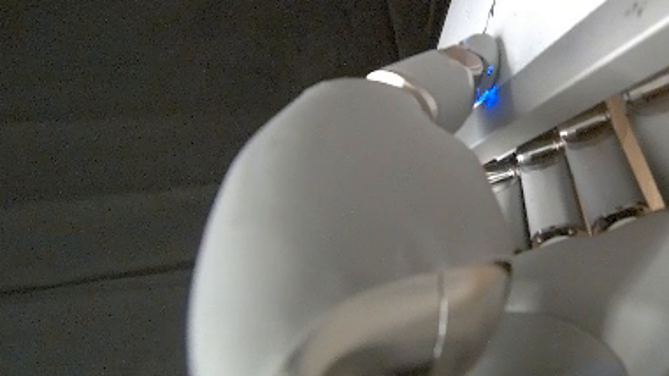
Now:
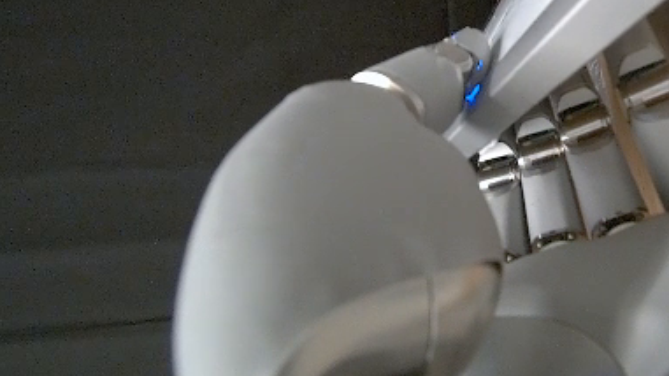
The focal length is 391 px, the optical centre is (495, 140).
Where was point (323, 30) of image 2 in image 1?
out of view
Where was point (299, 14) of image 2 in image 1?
out of view
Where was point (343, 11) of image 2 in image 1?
out of view
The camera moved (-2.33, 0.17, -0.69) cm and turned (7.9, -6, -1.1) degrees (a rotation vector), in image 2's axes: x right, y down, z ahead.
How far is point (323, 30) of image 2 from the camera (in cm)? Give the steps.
In image 1: out of view, so can't triangulate
Depth ~ 64.4 cm
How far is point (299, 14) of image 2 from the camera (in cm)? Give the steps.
In image 1: out of view, so can't triangulate
Depth ~ 64.5 cm
